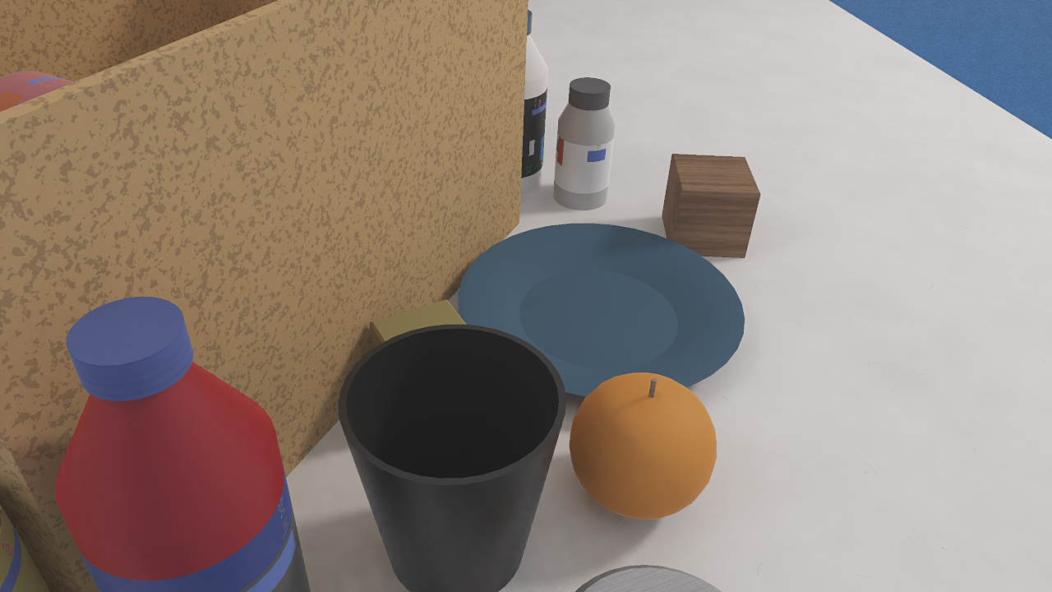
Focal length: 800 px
> Depth reading at the plate near (606, 303)?
51.8 cm
> Find the distance between the surface at (509, 457) and the camera.
36.9 cm
> How much distance separates the camera from the bottle near (584, 146)?
58.6 cm
> Is the cup near (450, 432) less than 56 cm from the camera? Yes or no?
yes
> How far off is the block near (710, 204) from whoever took this picture?
54.7 cm
> Please tell me whether the surface at (437, 297) or the surface at (586, 496) is farther from the camera.
the surface at (437, 297)
